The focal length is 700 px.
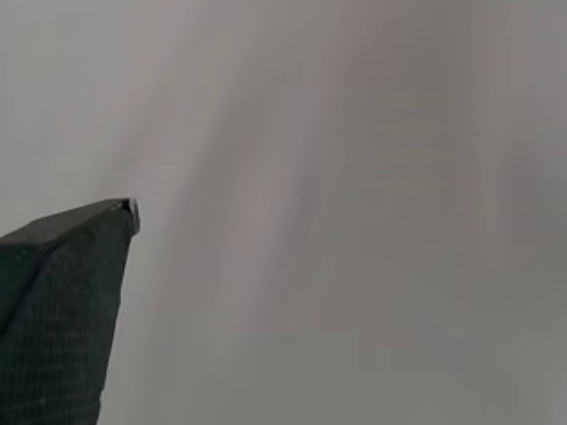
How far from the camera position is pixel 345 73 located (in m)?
0.198

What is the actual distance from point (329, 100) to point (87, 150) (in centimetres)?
6.5

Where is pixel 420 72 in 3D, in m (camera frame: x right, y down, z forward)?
(0.039, -0.040, 0.197)

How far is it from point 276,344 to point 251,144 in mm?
58

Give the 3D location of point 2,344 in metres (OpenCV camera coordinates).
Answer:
(-0.025, 0.012, 0.067)

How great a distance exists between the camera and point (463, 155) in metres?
0.180

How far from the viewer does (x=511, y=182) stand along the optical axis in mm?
174

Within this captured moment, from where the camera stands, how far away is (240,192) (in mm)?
179

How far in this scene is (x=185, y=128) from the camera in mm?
190

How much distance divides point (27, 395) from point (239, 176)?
114mm

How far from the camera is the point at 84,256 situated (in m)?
0.086

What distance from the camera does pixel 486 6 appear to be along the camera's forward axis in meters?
0.209

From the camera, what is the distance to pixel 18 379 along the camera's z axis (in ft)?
0.228

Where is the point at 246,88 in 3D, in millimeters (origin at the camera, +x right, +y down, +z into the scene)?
(-10, -35, 197)

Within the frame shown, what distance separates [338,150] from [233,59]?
1.74 inches

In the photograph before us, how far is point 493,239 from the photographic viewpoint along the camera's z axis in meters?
0.164
